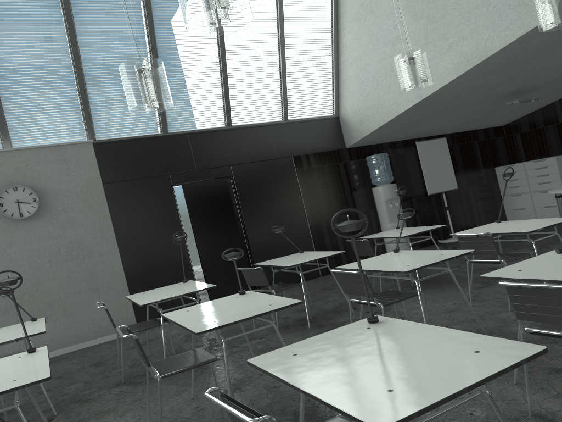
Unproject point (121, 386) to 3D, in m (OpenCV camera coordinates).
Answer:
(-1.38, 1.52, 4.22)

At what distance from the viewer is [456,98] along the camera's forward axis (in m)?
7.00

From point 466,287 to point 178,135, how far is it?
432 centimetres

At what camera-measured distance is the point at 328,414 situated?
9.56 feet

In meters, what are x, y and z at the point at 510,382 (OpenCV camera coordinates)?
(1.34, 1.00, 2.85)

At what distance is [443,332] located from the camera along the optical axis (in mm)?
1907

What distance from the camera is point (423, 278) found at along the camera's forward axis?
11.7 feet

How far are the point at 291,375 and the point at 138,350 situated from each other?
4.98 ft

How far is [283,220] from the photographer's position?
7.61 metres

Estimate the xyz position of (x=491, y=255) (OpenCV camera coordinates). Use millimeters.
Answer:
(2004, 421, 4634)

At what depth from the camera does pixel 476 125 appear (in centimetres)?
930

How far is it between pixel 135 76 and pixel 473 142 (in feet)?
25.1

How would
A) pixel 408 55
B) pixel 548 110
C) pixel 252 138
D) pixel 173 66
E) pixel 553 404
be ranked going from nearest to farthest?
pixel 553 404, pixel 408 55, pixel 173 66, pixel 252 138, pixel 548 110

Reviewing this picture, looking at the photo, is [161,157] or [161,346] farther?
[161,157]

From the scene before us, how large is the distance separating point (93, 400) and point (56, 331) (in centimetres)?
222

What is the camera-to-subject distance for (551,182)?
8815mm

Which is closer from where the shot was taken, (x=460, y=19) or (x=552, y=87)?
(x=460, y=19)

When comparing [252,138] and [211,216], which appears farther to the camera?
[252,138]

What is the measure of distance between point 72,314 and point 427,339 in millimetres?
5219

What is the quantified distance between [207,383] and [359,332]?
2.13 metres

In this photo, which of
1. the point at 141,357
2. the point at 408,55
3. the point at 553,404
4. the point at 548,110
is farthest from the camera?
the point at 548,110

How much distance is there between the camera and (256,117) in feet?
24.7

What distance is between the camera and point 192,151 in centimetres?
704
